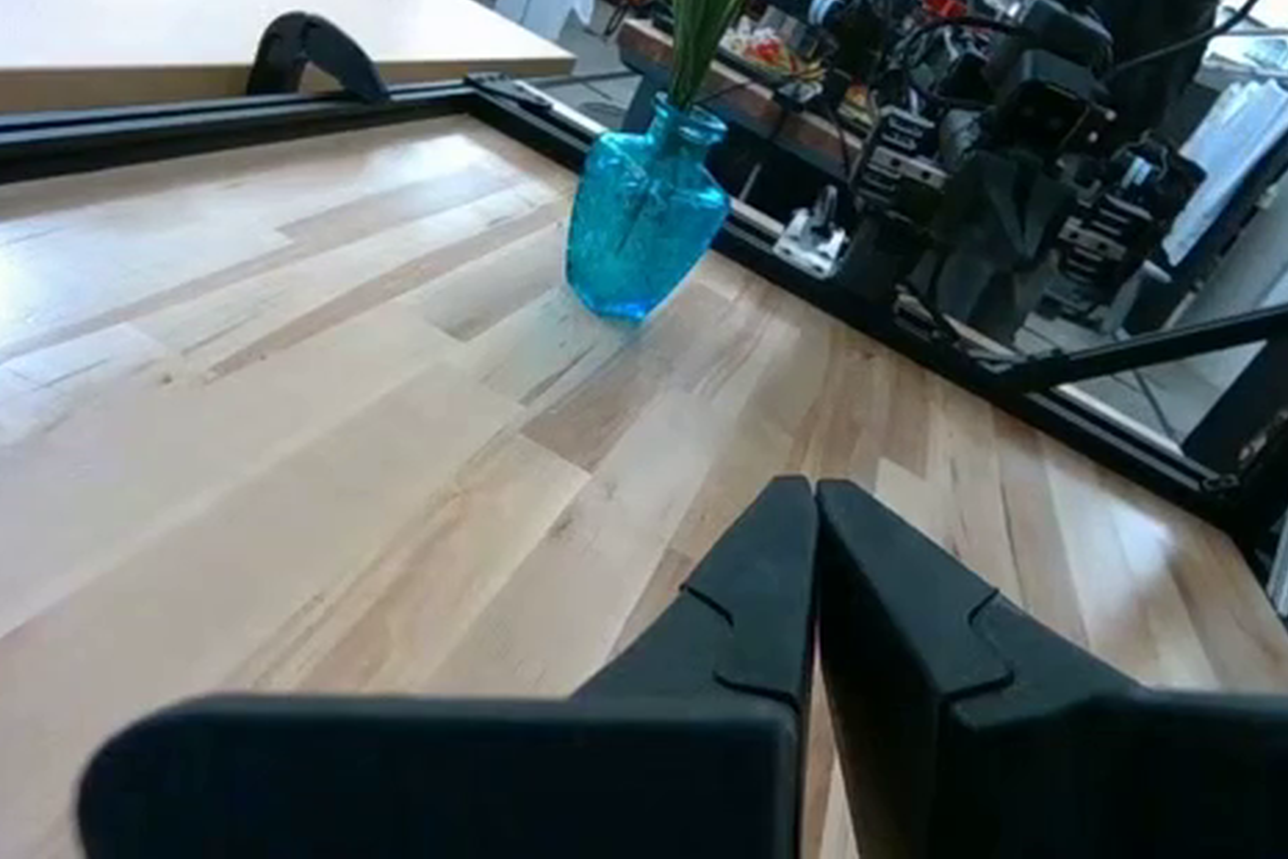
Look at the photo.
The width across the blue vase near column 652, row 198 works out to 0.080 m.
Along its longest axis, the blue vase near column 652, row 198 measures 0.125 m.
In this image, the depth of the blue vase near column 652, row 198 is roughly 0.497 m.
